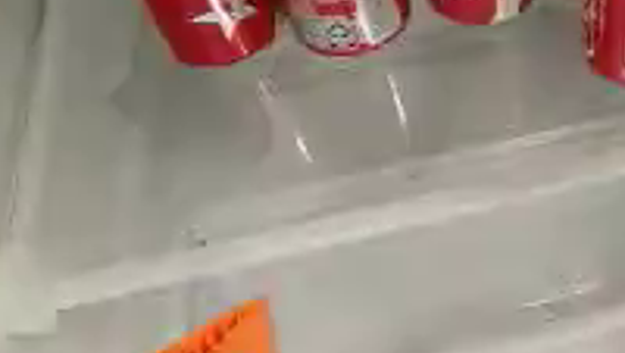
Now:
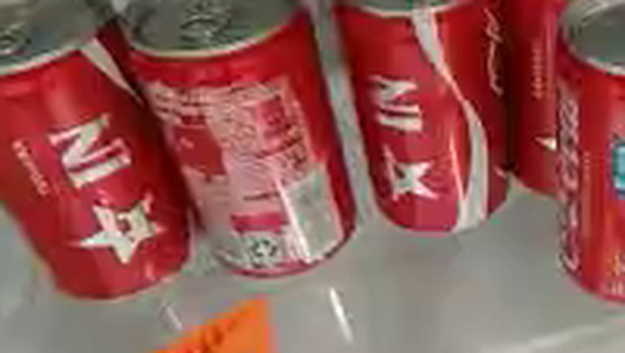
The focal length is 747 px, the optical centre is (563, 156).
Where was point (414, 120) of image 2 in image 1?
out of view
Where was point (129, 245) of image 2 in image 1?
[231, 23]
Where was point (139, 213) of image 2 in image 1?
out of view
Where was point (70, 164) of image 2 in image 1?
out of view
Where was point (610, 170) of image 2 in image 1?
out of view
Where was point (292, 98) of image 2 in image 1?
out of view
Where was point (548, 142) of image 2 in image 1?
out of view
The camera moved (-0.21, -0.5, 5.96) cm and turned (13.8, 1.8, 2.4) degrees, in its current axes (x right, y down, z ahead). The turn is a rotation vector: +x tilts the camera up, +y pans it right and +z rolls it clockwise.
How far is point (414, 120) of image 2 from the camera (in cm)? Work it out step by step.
Match in image 1: out of view, so can't triangulate
Depth by eye ≈ 26.2 cm
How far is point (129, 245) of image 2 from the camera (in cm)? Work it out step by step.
Match in image 1: (231, 23)
Lens distortion: small
With the camera's turn undone = (231, 23) rotated by (-13.8, -1.8, -2.4) degrees = (205, 218)
Disparity in x = 205 - 129 = 76 px
Pixels from centre = 205 - 563 = -358 px
Depth = (focal length · move right - pixels from centre · move ahead) / disparity = (747 · (-0.21) - (-358) · 5.96) / 76 = (-156.87 - (-2133.68)) / 76 = 1976.81 / 76 = 26.0 cm
